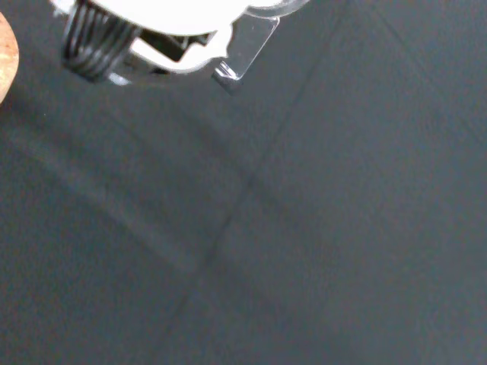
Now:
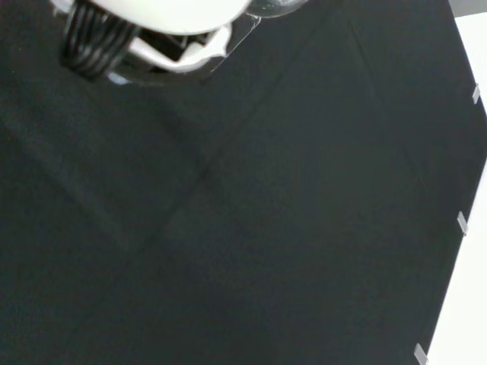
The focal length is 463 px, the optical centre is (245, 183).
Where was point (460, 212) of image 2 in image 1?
out of view
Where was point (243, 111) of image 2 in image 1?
[279, 112]
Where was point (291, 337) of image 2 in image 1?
[381, 340]
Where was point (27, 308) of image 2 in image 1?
[95, 341]
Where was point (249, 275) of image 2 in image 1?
[319, 279]
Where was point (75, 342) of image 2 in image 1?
out of view
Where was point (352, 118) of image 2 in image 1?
[398, 100]
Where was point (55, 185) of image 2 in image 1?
[102, 215]
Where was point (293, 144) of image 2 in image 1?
[338, 137]
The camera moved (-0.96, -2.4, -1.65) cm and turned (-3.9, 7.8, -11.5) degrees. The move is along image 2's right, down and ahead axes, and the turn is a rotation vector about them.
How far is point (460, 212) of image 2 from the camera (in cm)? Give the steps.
In image 1: out of view, so can't triangulate
Depth by eye ~ 84.2 cm
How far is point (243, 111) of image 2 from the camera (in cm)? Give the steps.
In image 1: (279, 112)
Lens distortion: small
Corrected for the turn = (279, 112) rotated by (3.9, -7.8, 11.5) degrees = (233, 82)
Parallax in y = 82 - 111 = -29 px
Pixels from centre = 82 - 183 = -101 px
Depth = (focal length * move down - pixels from centre * move ahead) / parallax = (463 * (-2.4) - (-101) * (-1.65)) / (-29) = (-1111.2 - 166.65) / (-29) = -1277.85 / (-29) = 44.1 cm
